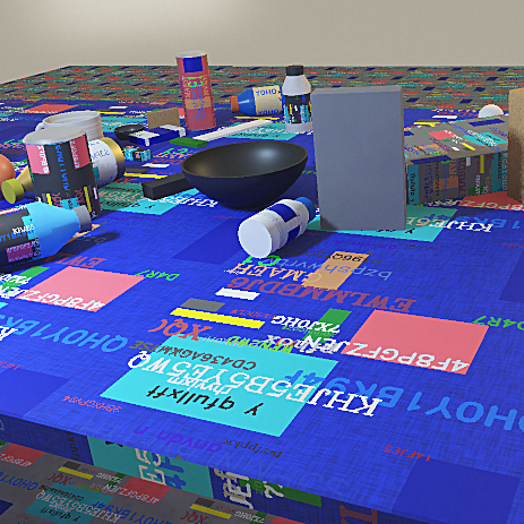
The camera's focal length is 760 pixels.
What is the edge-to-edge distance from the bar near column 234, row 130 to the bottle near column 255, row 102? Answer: 2.3 cm
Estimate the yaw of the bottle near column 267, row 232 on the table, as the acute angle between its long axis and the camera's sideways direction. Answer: 53 degrees
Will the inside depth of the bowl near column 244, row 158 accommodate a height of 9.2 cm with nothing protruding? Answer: No
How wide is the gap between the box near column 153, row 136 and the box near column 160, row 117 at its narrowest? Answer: 1.3 cm
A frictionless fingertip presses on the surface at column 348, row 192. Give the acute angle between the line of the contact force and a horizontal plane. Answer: 0 degrees
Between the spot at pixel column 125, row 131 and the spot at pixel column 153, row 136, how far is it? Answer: 6.7 cm
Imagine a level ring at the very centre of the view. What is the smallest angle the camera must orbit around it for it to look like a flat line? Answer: 23 degrees
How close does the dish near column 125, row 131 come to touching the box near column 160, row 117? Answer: 0.9 cm
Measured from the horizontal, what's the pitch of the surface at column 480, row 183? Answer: 90 degrees
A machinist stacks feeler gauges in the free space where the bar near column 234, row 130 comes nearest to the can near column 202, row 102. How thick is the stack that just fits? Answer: 2.5 cm
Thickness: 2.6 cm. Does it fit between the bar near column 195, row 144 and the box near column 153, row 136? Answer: No
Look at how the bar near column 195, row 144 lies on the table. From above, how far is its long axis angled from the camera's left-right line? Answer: 43 degrees
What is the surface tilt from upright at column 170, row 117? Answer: 0 degrees
